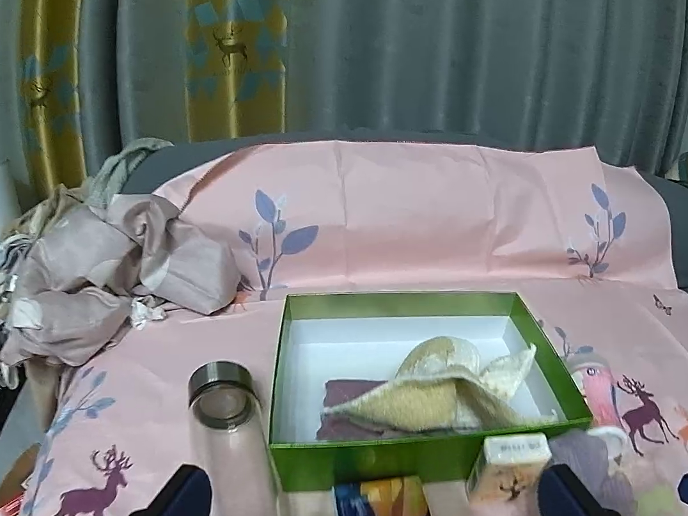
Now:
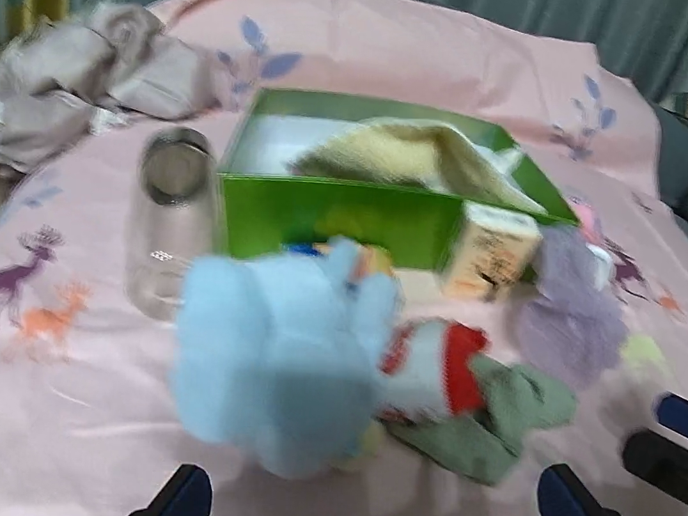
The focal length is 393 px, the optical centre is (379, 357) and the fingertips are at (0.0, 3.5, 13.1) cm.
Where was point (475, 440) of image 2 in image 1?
out of view
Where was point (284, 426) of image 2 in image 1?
out of view
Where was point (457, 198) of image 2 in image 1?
[477, 435]
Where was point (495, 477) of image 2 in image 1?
out of view
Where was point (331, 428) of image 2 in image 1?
out of view
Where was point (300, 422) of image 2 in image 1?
out of view
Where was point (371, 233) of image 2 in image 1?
[405, 466]
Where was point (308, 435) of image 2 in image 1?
out of view
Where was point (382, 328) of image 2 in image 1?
out of view
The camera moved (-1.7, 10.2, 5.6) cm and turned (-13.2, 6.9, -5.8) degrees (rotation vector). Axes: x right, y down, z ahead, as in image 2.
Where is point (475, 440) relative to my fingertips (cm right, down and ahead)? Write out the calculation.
Match in image 1: out of view, so can't triangulate
Depth by eye ≈ 17.9 cm
Right of the camera ≈ 4.5 cm
Down from the camera ≈ 4.0 cm
Offset = (right, down, depth) - fingertips = (4.5, 4.0, 17.9) - (0.0, 3.5, 13.1) = (4.5, 0.5, 4.8) cm
Is that point where the fingertips would close? no
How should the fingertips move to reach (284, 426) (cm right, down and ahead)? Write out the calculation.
Match in image 1: out of view, so can't triangulate
Depth by eye ≈ 14.2 cm
Right of the camera = (x - centre x) × depth / focal length = (284 - 379) × 14.2 / 393 = -3.4 cm
Down from the camera = (y - centre y) × depth / focal length = (426 - 357) × 14.2 / 393 = 2.5 cm
Offset = (right, down, depth) - fingertips = (-3.4, 2.5, 14.2) - (0.0, 3.5, 13.1) = (-3.4, -1.0, 1.1) cm
Is that point where the fingertips would close? maybe
